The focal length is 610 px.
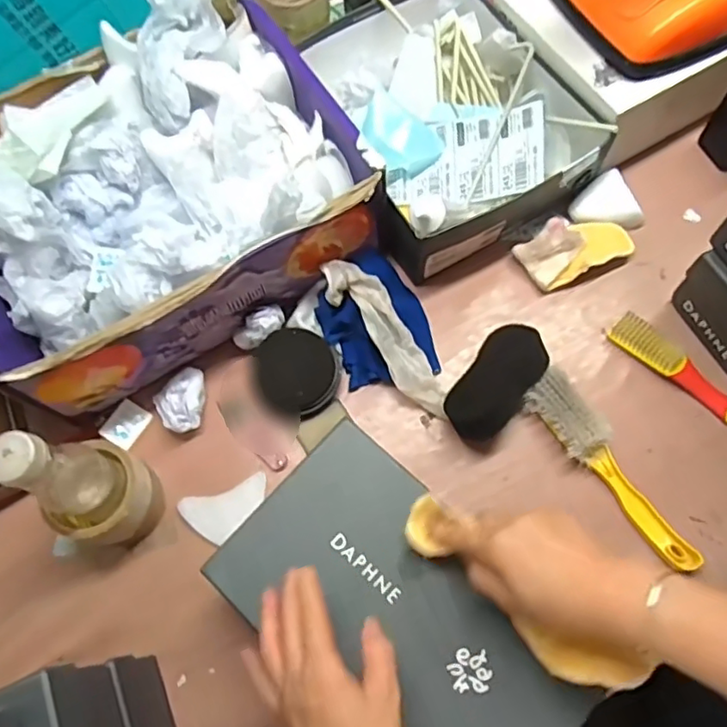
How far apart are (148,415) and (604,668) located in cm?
49.2

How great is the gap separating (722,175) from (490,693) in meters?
0.642

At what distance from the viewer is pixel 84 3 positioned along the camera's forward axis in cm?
62.8

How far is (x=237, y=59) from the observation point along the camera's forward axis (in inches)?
26.60

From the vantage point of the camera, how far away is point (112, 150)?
0.628 meters

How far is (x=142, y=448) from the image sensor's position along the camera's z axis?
65.3cm

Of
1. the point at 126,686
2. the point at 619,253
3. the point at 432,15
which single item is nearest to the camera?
the point at 126,686

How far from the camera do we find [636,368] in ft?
2.120

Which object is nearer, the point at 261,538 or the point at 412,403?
the point at 261,538

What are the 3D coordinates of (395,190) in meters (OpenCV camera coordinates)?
(0.039, -0.208, 0.743)

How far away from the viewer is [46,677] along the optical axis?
16.13 inches

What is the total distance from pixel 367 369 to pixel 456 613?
26.6cm

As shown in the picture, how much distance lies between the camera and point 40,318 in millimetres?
597

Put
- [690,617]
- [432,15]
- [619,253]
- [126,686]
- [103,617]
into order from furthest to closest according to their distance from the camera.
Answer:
1. [432,15]
2. [619,253]
3. [103,617]
4. [126,686]
5. [690,617]

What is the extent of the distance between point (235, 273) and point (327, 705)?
14.46 inches

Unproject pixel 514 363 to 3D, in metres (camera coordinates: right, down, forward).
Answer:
(0.155, 0.000, 0.626)

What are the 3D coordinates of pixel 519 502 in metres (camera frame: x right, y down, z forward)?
(0.157, 0.141, 0.616)

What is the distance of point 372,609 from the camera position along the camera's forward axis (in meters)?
0.492

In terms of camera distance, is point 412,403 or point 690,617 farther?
point 412,403

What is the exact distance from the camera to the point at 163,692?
1.839 ft

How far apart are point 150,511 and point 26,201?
319 mm

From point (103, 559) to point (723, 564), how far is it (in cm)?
59.9

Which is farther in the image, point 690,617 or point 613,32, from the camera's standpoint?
point 613,32
